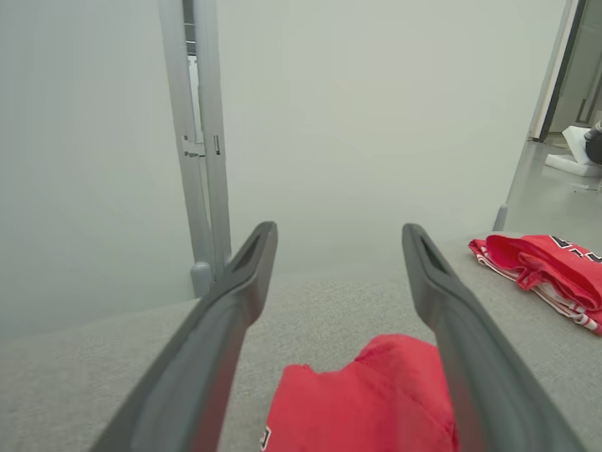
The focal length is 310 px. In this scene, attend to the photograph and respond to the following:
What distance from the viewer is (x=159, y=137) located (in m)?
0.545

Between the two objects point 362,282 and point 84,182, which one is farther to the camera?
point 84,182

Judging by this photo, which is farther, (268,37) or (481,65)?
(481,65)

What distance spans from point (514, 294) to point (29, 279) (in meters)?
0.777

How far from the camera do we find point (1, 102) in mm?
447

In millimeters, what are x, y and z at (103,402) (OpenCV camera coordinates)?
(-156, 140, 255)

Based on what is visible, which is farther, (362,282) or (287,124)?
(287,124)

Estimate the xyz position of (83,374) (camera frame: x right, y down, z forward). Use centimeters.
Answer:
(-18.8, 12.9, 27.9)

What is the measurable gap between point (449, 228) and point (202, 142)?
78.6cm

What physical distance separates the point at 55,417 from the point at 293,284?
251 mm

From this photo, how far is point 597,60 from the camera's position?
3.244m

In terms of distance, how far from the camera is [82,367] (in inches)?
11.28

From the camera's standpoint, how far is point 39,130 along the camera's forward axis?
1.571 feet

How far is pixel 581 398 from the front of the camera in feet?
0.815

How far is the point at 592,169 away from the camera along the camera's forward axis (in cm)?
253.7

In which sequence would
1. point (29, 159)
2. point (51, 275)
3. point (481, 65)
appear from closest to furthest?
point (29, 159), point (51, 275), point (481, 65)

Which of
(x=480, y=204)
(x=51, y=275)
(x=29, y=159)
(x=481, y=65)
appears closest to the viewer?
(x=29, y=159)

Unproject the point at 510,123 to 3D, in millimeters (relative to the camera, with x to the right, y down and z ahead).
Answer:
(645, -317, 872)

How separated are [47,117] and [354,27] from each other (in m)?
0.550

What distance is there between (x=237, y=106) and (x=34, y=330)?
0.563 meters

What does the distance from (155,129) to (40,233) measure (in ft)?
0.848

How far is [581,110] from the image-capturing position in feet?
11.403

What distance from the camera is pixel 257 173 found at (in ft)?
2.097
